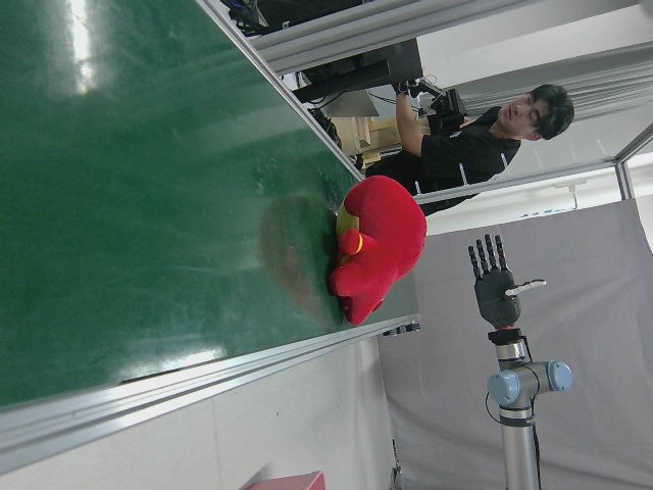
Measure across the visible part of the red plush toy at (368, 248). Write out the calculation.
Physical size ≈ 11.1 cm
Opposite edges: (337, 220), (402, 277)
Size in the image = √((402 - 337)² + (277 - 220)²) = 86 px
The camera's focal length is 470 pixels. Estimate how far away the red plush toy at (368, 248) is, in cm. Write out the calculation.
Distance = focal length · physical size / size in the image = 470 · 11.1 / 86 = 60.7 cm
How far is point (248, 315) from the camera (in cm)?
32.3
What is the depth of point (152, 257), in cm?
23.2
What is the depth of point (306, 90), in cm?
123.2
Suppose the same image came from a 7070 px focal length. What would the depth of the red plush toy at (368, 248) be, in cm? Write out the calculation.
Distance = focal length · physical size / size in the image = 7070 · 11.1 / 86 = 912.5 cm
